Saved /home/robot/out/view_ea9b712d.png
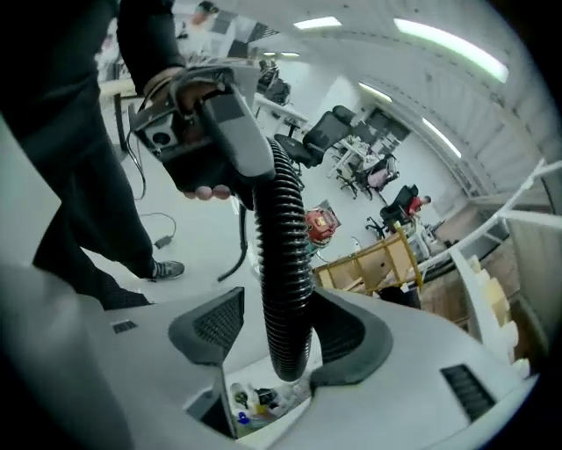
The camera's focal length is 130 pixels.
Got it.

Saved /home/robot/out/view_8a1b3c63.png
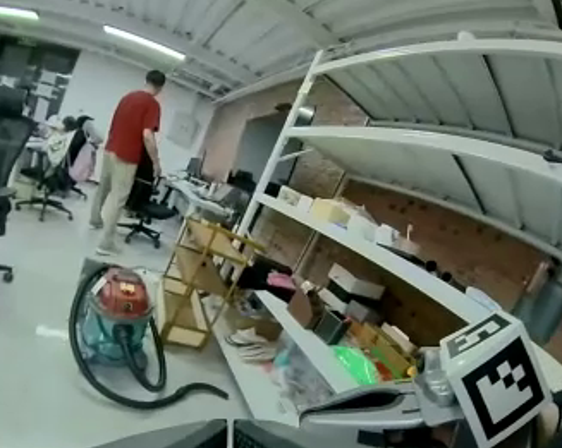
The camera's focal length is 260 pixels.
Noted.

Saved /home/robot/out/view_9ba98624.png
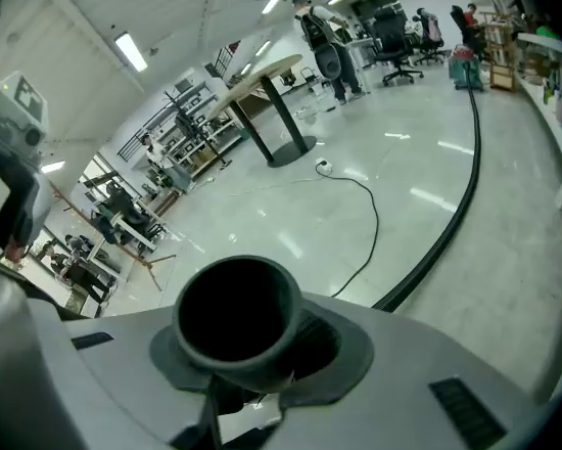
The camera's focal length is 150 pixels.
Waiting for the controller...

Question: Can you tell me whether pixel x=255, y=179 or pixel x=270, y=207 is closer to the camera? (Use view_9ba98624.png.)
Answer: pixel x=270, y=207

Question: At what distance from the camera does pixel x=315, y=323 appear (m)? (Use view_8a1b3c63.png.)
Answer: 1.02 metres

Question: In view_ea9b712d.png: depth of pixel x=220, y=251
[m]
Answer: 0.93 metres

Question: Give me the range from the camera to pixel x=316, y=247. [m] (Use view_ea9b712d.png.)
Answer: 0.92 metres

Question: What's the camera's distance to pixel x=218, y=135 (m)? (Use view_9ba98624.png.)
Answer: 3.54 metres

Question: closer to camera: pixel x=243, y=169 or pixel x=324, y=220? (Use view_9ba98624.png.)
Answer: pixel x=324, y=220

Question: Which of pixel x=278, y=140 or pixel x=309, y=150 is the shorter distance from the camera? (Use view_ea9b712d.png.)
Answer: pixel x=278, y=140

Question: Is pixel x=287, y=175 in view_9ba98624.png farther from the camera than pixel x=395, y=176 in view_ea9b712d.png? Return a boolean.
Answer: false

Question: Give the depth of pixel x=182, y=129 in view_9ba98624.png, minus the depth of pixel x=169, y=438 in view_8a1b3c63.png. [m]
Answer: 2.04 metres

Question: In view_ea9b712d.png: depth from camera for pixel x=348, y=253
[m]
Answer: 1.54 metres

